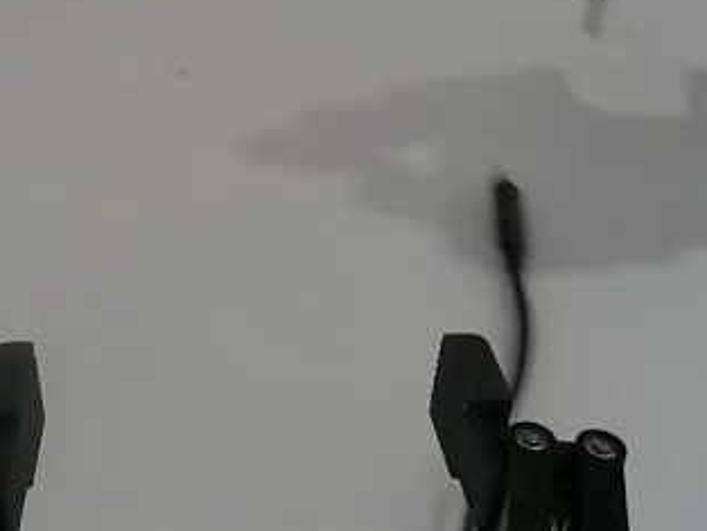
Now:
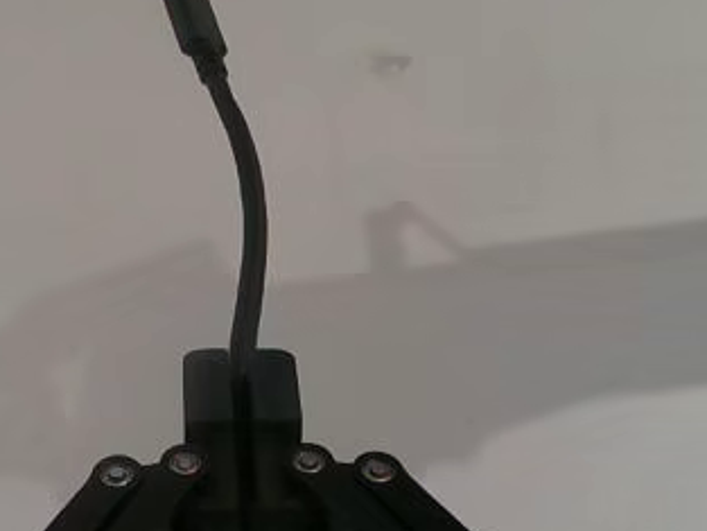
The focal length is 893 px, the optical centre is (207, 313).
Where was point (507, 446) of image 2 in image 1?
[652, 331]
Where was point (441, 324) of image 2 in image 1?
[606, 219]
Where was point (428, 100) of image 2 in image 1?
[624, 16]
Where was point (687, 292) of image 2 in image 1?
out of view
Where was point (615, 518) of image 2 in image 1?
out of view
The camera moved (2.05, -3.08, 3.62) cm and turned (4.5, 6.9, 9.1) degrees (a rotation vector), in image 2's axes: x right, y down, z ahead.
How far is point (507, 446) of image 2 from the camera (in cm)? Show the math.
Match in image 1: (652, 331)
Lens distortion: small
Corrected for the turn = (652, 331) rotated by (-4.5, -6.9, -9.1) degrees = (529, 339)
Disparity in y = 339 − 446 = -107 px
Pixels from centre = 339 − 313 = 26 px
Depth = (focal length × move down − pixels from centre × move ahead) / disparity = (893 × (-3.08) − 26 × 3.62) / (-107) = (-2750.44 − 94.12) / (-107) = -2844.56 / (-107) = 26.6 cm
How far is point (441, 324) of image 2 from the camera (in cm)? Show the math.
Match in image 1: (606, 219)
Lens distortion: small
Corrected for the turn = (606, 219) rotated by (-4.5, -6.9, -9.1) degrees = (468, 241)
Disparity in y = 241 − 324 = -83 px
Pixels from centre = 241 − 313 = -72 px
Depth = (focal length × move down − pixels from centre × move ahead) / disparity = (893 × (-3.08) − (-72) × 3.62) / (-83) = (-2750.44 − (-260.64)) / (-83) = -2489.8 / (-83) = 30.0 cm
